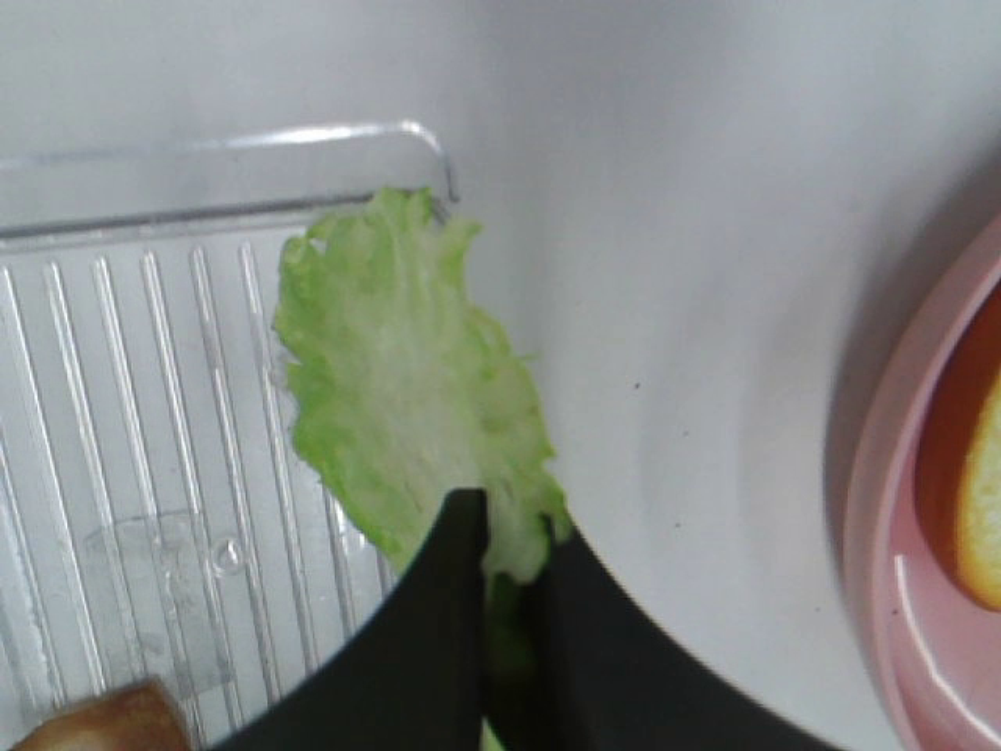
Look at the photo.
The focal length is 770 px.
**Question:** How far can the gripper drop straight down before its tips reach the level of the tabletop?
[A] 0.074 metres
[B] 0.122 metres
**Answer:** [A]

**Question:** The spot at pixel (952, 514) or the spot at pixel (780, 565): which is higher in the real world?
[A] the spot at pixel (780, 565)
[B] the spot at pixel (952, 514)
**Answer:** [B]

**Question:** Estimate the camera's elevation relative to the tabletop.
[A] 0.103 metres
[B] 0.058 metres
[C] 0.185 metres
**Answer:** [C]

